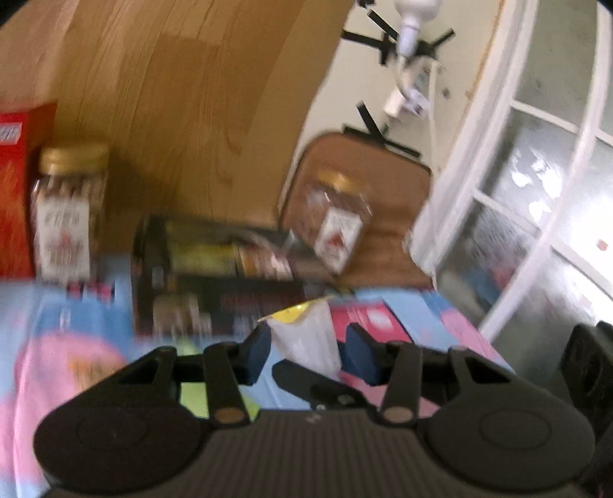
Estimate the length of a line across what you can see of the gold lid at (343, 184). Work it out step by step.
Physical size ≈ 7.3 cm
Endpoints: (318, 171), (361, 193)
Size in pixels = √((361 − 318)² + (193 − 171)²) = 48 px
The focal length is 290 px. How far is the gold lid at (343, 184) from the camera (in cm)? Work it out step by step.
Distance from the camera = focal length × physical size / size in pixels = 290 × 7.3 / 48 = 44.1 cm
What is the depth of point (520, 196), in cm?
51.6
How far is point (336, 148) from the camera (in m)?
0.457
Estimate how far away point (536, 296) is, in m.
0.463
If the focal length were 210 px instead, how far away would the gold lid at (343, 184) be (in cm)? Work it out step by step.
Distance from the camera = focal length × physical size / size in pixels = 210 × 7.3 / 48 = 31.9 cm
